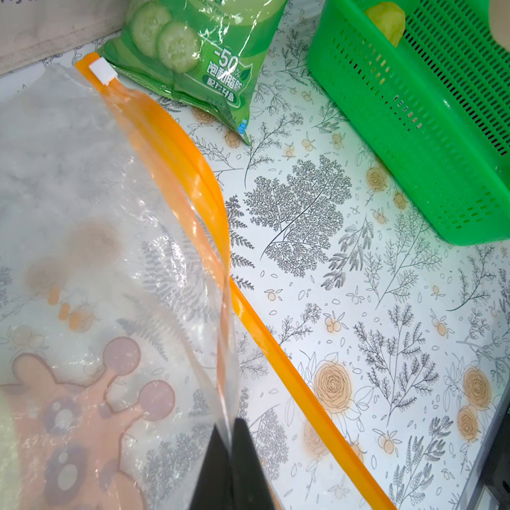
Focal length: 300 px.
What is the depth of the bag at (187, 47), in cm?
25.8
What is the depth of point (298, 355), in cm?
27.3
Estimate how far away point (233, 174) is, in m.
0.309
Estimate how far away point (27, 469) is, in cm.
19.2
